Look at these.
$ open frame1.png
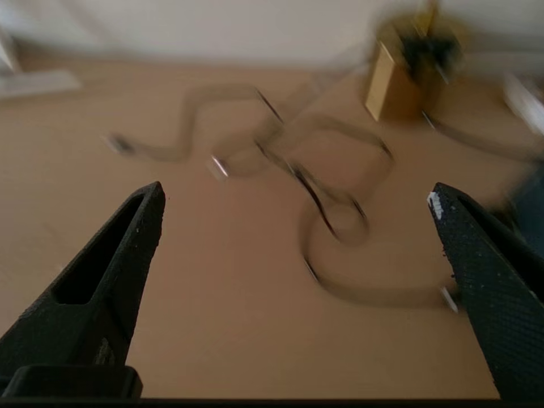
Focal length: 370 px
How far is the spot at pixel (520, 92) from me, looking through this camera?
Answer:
Approx. 536 millimeters
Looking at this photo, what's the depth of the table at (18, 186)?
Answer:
Approx. 459 millimeters
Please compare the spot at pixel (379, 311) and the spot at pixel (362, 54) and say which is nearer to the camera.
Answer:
The spot at pixel (379, 311)
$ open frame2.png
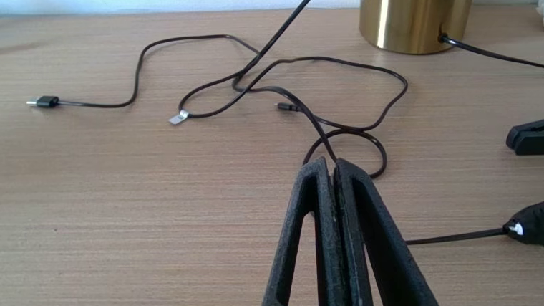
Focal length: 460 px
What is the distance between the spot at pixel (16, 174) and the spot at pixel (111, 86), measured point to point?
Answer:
Approx. 136 millimeters
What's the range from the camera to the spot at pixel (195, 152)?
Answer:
Approx. 419 millimeters
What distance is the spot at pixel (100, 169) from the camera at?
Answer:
Approx. 410 millimeters
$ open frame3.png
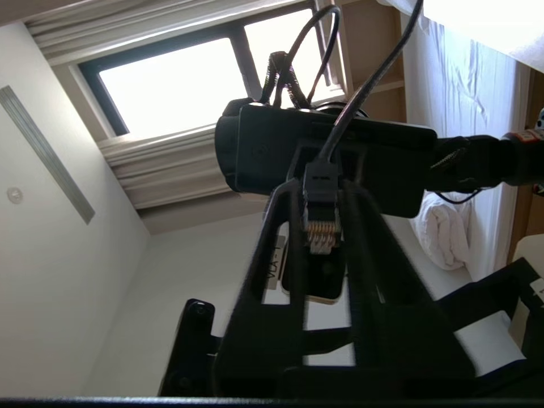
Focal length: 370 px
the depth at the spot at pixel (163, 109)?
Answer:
Approx. 2766 millimeters
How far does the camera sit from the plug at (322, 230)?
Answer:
Approx. 112 millimeters
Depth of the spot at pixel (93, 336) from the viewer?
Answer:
Approx. 2295 millimeters
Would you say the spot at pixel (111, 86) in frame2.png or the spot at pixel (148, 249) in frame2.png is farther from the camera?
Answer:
The spot at pixel (111, 86) in frame2.png
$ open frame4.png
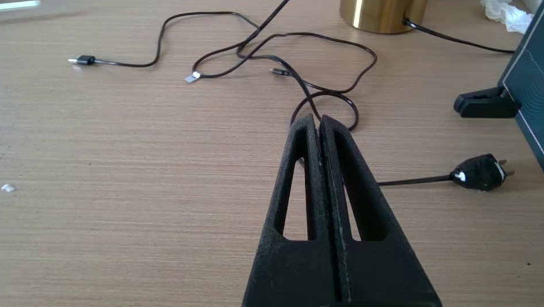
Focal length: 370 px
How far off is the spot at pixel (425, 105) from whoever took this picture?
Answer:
Approx. 412 millimeters
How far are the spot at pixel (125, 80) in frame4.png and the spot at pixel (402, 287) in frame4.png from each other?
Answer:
Approx. 435 millimeters
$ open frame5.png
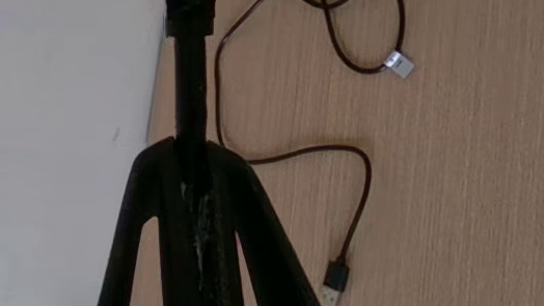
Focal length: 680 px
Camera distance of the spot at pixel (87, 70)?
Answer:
Approx. 523 millimeters
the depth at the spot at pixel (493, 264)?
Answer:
Approx. 400 millimeters
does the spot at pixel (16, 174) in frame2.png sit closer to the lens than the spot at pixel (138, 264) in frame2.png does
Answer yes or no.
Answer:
No
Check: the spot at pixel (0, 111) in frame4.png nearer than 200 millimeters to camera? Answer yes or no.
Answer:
No
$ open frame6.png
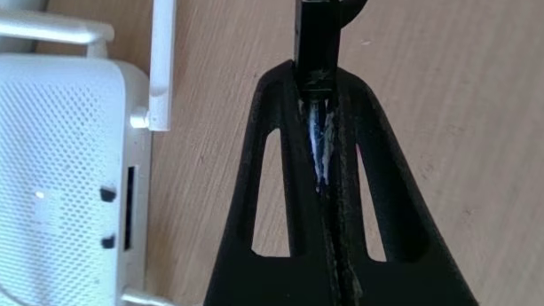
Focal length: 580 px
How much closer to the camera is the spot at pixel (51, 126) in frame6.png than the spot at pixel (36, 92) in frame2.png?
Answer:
128 millimeters
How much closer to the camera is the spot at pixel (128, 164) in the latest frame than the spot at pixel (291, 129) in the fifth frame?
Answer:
131 millimeters
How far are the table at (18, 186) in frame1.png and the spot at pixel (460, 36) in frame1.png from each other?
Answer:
Approx. 600 millimeters
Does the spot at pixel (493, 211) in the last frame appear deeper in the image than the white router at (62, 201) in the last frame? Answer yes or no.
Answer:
No
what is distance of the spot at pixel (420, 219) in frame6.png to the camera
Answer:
Approx. 92 millimeters
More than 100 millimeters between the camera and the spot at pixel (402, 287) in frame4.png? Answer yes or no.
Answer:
No
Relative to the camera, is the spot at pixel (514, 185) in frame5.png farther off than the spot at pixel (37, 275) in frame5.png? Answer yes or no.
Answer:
No
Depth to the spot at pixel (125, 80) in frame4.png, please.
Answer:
Approx. 441 millimeters
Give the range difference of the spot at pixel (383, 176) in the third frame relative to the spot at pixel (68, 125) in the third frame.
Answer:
Approx. -2262 millimeters
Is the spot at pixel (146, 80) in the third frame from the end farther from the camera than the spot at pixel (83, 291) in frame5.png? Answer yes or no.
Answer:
No
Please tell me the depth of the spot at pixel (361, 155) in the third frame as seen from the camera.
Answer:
Approx. 195 millimeters
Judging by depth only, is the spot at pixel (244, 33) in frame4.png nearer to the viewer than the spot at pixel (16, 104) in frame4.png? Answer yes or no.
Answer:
No
